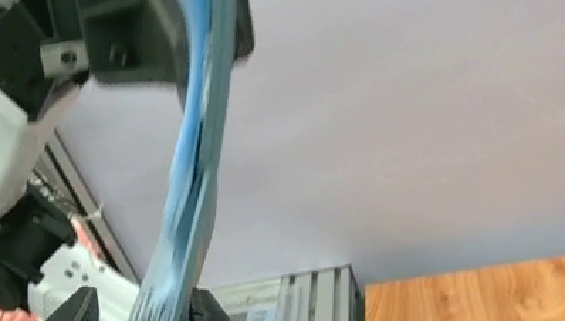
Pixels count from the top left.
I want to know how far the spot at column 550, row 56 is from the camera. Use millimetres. 652 millimetres.
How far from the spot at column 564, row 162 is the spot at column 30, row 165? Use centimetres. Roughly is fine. 55 centimetres.
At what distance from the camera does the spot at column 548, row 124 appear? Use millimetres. 684 millimetres.
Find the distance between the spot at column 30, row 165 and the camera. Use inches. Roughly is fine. 17 inches.
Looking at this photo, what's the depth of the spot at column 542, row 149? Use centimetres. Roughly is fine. 70 centimetres.
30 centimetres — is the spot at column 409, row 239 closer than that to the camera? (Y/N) N.
